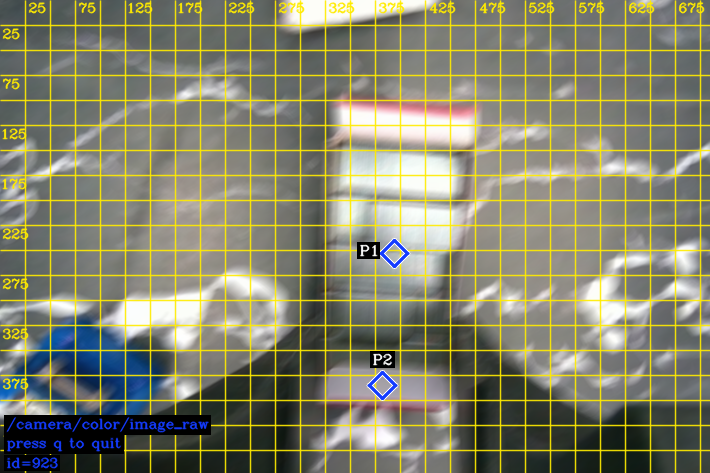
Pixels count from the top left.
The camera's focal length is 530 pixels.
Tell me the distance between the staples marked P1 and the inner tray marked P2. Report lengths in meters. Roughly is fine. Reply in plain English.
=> In the real scene, the staples marked P1 and the inner tray marked P2 are separated by 0.04 meters, point to point.
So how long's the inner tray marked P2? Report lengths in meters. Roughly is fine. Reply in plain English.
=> The overall length of the inner tray marked P2 works out to 0.08 meters.
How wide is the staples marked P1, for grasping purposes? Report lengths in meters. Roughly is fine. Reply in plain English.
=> The true width of the staples marked P1 is 0.01 meters.
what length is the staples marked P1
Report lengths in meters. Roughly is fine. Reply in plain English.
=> In the real world, the longest dimension of the staples marked P1 is about 0.03 meters.
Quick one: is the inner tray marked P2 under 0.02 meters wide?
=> no
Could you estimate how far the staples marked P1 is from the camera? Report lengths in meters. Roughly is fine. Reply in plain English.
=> The depth of the staples marked P1 is 0.14 meters.
